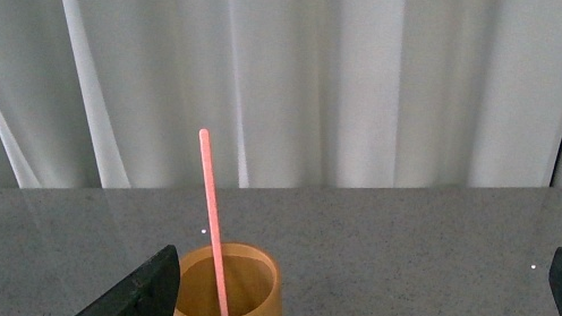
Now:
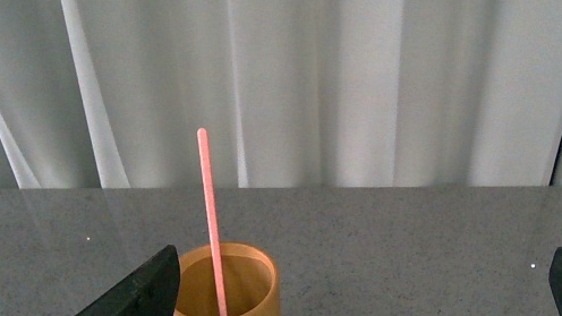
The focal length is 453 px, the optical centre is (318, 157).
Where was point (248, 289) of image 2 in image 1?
[249, 289]
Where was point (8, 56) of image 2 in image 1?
[9, 55]
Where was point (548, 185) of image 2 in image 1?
[549, 186]
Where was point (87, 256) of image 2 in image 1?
[88, 256]
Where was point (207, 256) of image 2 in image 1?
[209, 256]
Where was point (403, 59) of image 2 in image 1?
[404, 60]
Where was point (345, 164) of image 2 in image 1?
[345, 165]
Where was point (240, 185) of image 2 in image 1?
[241, 185]
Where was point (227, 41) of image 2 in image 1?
[228, 41]
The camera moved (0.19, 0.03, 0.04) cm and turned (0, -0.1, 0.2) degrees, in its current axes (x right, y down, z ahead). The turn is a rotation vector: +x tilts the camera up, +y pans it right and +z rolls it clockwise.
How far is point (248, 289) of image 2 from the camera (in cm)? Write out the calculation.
Match in image 1: (249, 289)
Lens distortion: small
Without the rotation = (249, 289) rotated by (0, 0.1, -0.2) degrees = (250, 289)
Shift in x = 250 − 248 = 2 px, too small to triangulate
Depth ≈ 36.8 cm
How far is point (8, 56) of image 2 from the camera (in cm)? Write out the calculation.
Match in image 1: (9, 55)
Lens distortion: small
Without the rotation = (9, 55) rotated by (0, 0.1, -0.2) degrees = (10, 56)
Shift in x = 10 − 8 = 2 px, too small to triangulate
Depth ≈ 55.6 cm
